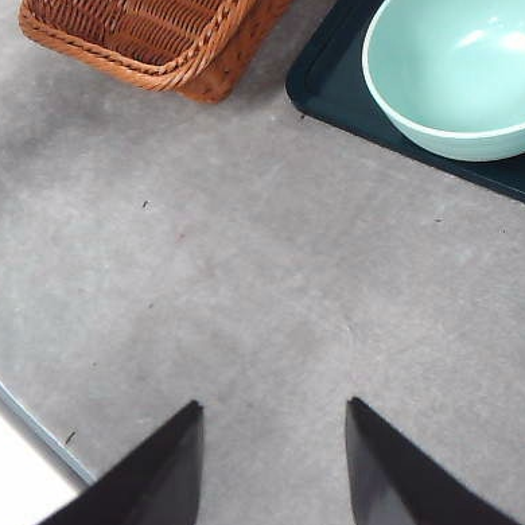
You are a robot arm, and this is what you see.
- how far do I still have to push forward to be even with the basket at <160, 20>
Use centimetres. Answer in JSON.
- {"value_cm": 40}
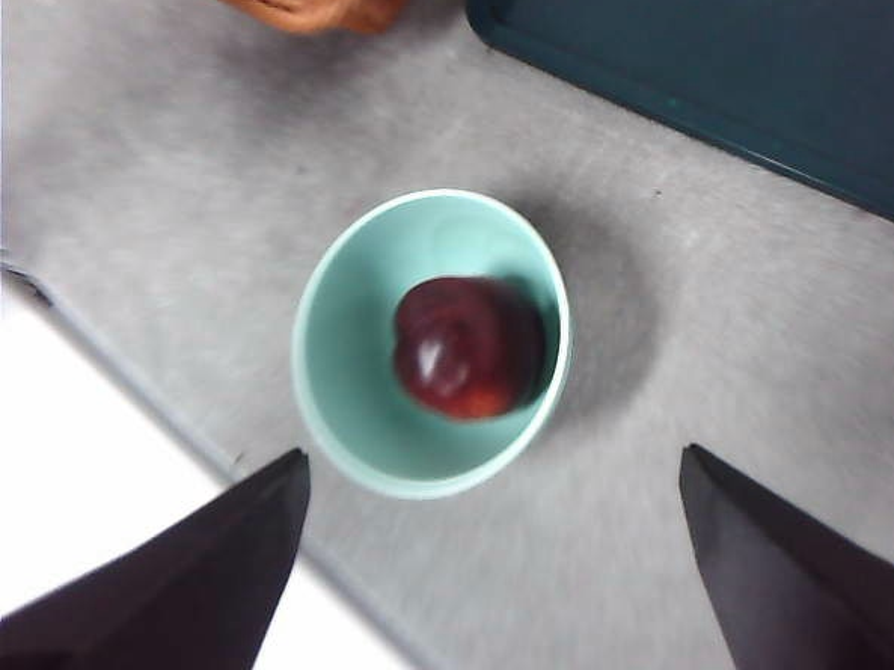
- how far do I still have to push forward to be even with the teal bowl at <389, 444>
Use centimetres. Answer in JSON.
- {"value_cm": 15}
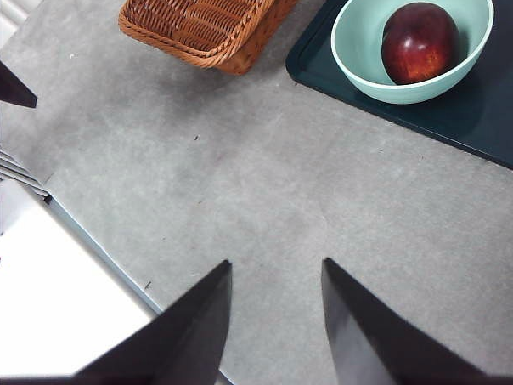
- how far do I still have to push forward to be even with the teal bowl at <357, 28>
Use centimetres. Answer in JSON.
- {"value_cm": 25}
